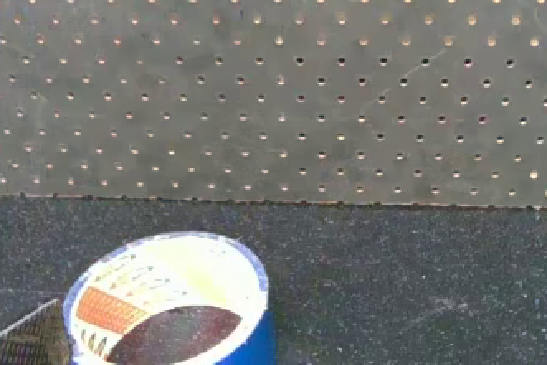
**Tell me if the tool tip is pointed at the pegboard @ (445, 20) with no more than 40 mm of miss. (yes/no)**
No.

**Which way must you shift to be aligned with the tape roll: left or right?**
Left.

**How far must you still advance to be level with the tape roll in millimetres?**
~141 mm.

